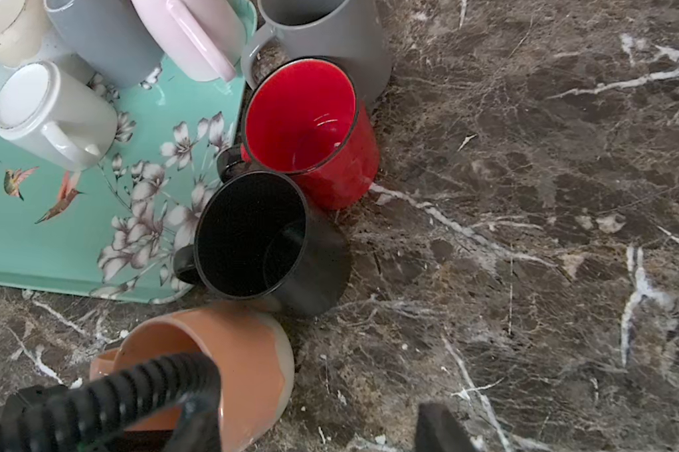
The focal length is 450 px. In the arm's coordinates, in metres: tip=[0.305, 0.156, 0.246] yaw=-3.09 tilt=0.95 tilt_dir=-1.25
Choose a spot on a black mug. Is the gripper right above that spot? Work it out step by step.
Black mug: pixel (267, 243)
Spot straight below the gripper: (439, 406)
Offset right in the image ≈ -0.118 m
Offset up in the image ≈ 0.111 m
Image right, in the arm's axes = (cos(yaw), sin(yaw)) = (cos(-3.09), sin(-3.09)) = (-0.999, -0.052)
Image up, in the arm's axes = (-sin(yaw), cos(yaw)) = (0.052, -0.999)
Move = offset right × image right + offset up × image up = -0.118 × (-0.999, -0.052) + 0.111 × (0.052, -0.999) = (0.124, -0.105) m
New position = tip + move = (0.305, 0.156) + (0.124, -0.105) = (0.429, 0.051) m
Distance to move = √(0.124² + (-0.105)²) = 0.162 m
Lined up (within 0.02 m)? 0.162 ≥ 0.02, so no
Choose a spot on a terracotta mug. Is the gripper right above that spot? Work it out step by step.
Terracotta mug: pixel (246, 367)
Spot straight below the gripper: (439, 406)
Offset right in the image ≈ -0.105 m
Offset up in the image ≈ 0.021 m
Image right, in the arm's axes = (cos(yaw), sin(yaw)) = (cos(-3.09), sin(-3.09)) = (-0.999, -0.052)
Image up, in the arm's axes = (-sin(yaw), cos(yaw)) = (0.052, -0.999)
Move = offset right × image right + offset up × image up = -0.105 × (-0.999, -0.052) + 0.021 × (0.052, -0.999) = (0.106, -0.016) m
New position = tip + move = (0.305, 0.156) + (0.106, -0.016) = (0.411, 0.140) m
Distance to move = √(0.106² + (-0.016)²) = 0.107 m
Lined up (within 0.02 m)? 0.107 ≥ 0.02, so no
